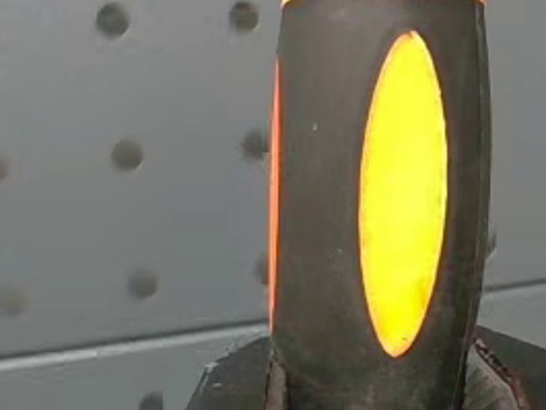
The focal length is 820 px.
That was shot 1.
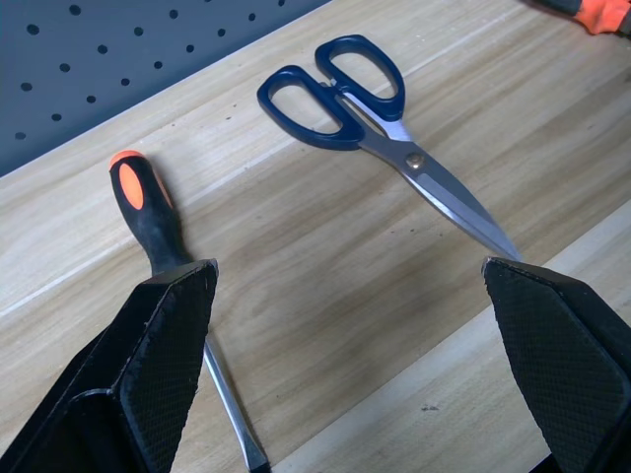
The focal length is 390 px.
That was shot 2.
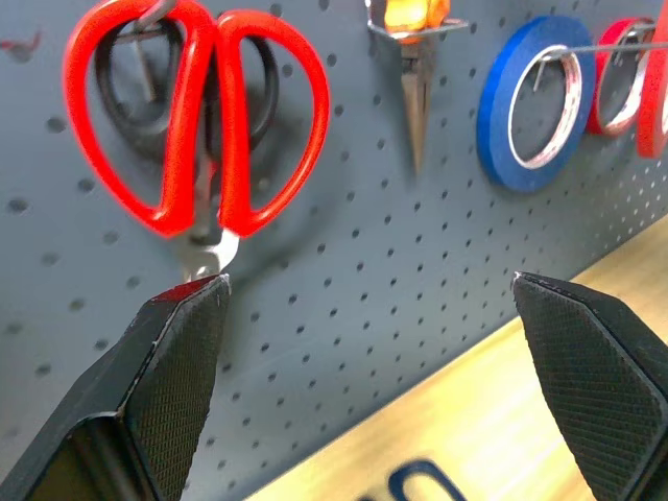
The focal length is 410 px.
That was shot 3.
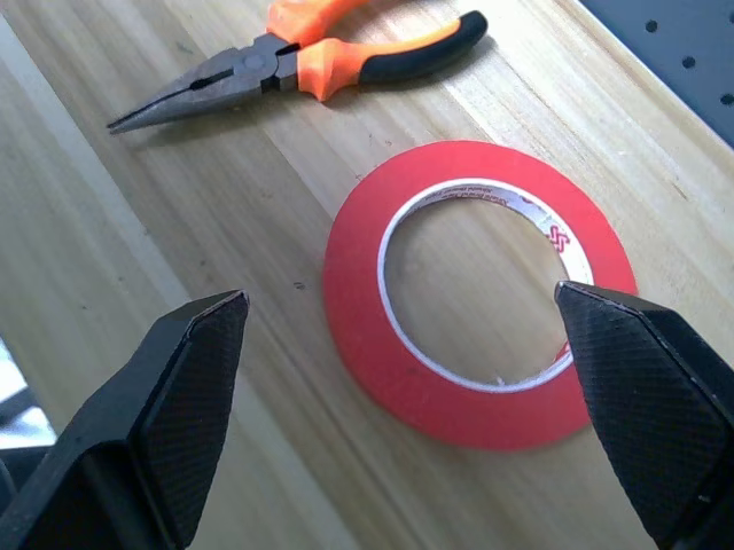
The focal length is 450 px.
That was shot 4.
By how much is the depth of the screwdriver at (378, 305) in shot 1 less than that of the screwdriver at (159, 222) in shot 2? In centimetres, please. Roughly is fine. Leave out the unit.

11

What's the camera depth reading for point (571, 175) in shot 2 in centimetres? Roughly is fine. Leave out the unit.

19

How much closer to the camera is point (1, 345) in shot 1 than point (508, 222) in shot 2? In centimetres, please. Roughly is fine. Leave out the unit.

3

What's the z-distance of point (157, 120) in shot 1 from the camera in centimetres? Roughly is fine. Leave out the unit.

16

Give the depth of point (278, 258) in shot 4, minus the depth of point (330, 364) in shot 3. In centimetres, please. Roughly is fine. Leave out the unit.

-14

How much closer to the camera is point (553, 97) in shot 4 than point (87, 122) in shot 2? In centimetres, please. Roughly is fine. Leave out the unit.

7

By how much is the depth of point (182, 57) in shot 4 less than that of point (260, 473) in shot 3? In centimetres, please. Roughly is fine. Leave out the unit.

12

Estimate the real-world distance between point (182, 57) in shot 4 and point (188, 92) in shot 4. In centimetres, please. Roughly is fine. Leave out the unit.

2

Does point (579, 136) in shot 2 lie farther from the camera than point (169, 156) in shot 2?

No.

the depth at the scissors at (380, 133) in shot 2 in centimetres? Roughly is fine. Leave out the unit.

22

